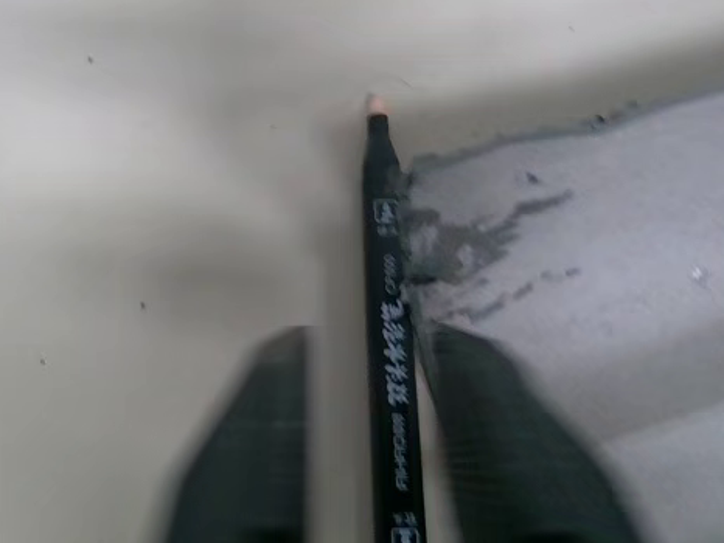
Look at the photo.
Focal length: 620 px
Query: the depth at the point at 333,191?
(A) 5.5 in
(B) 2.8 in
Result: A
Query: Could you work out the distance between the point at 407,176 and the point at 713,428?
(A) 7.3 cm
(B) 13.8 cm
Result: A
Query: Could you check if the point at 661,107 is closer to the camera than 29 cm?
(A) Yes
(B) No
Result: A
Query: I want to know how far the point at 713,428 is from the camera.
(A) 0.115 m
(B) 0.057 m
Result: A
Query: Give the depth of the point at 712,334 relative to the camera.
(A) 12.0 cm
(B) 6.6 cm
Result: A
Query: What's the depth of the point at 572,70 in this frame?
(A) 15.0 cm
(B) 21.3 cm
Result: A
